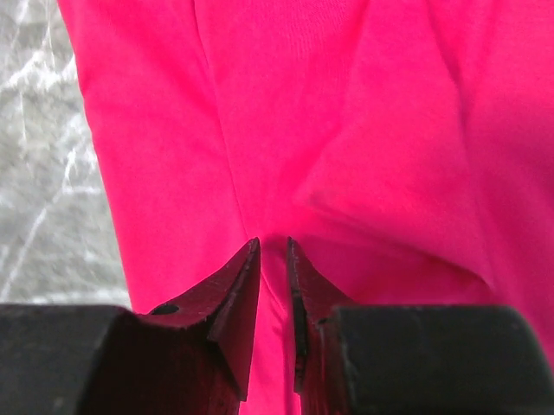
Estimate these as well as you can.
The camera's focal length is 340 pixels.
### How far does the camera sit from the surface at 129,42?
0.158m.

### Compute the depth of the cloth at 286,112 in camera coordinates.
0.151m.

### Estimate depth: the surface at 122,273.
0.214m.

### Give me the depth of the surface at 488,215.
0.145m.

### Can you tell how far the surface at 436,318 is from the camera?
0.033m.

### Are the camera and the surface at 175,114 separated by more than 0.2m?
No.

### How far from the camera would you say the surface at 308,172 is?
0.152m.

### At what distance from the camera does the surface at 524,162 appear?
0.139m.

